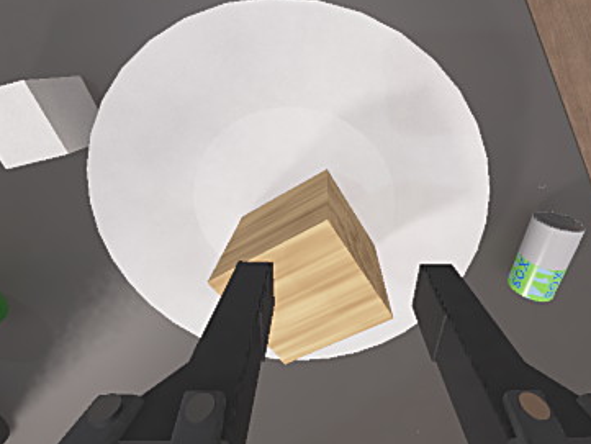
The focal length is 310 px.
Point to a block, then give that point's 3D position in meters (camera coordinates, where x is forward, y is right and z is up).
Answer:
(311, 267), at (0.132, 0.008, -0.018)

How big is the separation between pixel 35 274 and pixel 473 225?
28.9 centimetres

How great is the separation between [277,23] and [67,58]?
0.11m

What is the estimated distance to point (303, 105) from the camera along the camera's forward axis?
0.16 meters

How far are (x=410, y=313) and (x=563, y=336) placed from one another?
5.53 inches

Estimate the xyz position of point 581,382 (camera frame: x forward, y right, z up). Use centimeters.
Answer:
(24.8, 24.6, -13.6)

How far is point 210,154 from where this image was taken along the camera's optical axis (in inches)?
6.92

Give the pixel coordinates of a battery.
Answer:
(544, 254)

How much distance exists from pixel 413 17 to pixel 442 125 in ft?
0.18

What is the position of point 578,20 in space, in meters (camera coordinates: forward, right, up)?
(0.765, 0.828, 0.591)

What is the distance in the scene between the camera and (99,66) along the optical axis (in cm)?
16.2

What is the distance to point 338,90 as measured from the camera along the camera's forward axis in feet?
0.48

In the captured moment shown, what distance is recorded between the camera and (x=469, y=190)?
153 mm

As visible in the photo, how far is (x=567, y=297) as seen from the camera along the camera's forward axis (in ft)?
0.68

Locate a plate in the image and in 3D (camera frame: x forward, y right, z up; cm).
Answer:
(272, 131), at (16.6, -1.1, 5.0)

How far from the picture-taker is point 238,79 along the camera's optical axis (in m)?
0.15

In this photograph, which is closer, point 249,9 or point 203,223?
point 249,9

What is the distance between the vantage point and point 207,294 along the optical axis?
0.21m
